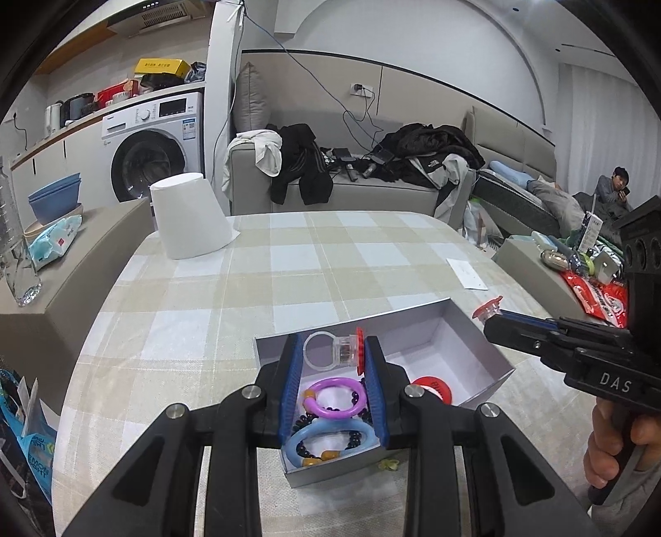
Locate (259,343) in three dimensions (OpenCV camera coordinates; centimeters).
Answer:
(-5.0, 4.3, 17.1)

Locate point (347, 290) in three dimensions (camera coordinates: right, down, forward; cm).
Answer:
(2.2, 1.1, 32.8)

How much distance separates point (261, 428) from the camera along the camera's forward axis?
0.215ft

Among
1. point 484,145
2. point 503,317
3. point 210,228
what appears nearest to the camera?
point 503,317

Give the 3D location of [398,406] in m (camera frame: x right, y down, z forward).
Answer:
(0.022, 0.040, 0.073)

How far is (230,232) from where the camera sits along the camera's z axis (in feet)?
1.37

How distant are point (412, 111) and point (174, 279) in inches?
80.83

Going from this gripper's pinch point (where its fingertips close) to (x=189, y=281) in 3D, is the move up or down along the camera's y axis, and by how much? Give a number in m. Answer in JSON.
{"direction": "up", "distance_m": 0.035}

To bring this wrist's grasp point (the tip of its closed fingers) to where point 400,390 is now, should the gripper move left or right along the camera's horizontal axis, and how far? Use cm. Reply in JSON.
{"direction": "right", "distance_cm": 2.4}

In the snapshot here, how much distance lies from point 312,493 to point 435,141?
5.243 ft

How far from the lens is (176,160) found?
96.1 cm

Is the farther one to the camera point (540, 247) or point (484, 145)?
point (484, 145)

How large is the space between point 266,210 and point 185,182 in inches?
32.79

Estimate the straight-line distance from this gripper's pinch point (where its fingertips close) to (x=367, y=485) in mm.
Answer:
115

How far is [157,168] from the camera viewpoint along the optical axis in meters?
1.00

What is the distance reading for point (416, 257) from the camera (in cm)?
42.0

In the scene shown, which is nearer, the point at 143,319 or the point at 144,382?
the point at 144,382

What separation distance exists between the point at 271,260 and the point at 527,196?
6.394ft

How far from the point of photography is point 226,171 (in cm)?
103.4

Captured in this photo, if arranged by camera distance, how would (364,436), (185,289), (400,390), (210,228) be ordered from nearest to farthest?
(400,390), (364,436), (185,289), (210,228)

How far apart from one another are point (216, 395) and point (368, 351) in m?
0.16

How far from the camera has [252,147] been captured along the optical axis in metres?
0.94

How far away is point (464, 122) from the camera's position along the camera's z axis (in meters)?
1.71

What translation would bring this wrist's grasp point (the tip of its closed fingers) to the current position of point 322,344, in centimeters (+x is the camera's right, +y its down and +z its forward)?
(-0.4, -0.1, 0.4)

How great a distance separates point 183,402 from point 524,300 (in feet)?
1.62

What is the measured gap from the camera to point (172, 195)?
299 mm

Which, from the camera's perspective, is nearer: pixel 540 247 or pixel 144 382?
pixel 144 382
